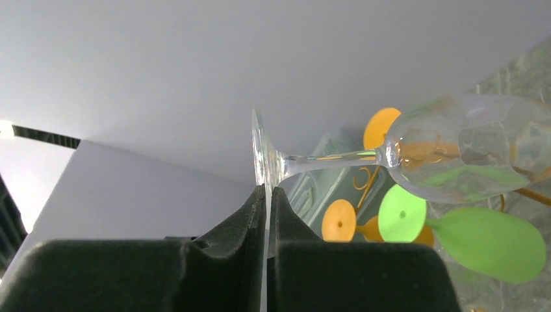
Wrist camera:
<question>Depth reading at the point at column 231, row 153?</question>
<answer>~98.8 cm</answer>
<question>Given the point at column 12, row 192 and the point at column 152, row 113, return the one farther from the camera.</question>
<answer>the point at column 12, row 192</answer>
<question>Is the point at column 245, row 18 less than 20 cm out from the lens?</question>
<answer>no</answer>
